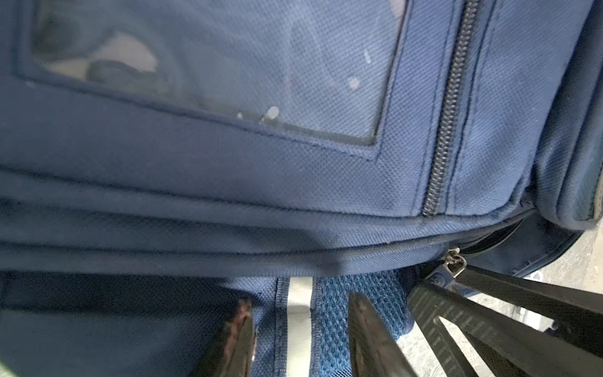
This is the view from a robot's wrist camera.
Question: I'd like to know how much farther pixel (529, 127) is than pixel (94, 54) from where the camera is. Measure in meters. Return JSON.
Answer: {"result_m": 0.041}

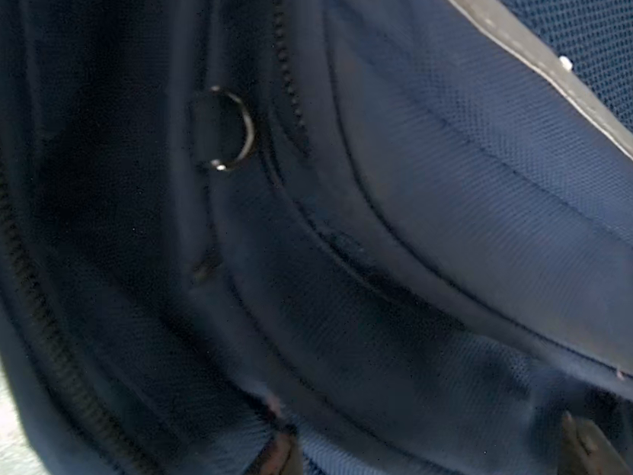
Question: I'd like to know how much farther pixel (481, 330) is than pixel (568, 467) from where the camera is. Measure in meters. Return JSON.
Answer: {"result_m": 0.020}

